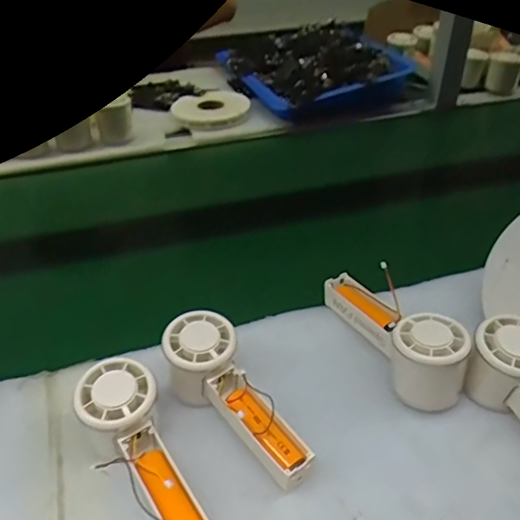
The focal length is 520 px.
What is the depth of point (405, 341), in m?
0.424
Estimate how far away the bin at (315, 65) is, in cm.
93.2
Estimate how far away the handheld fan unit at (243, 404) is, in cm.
40.8
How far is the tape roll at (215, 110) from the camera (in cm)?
87.2
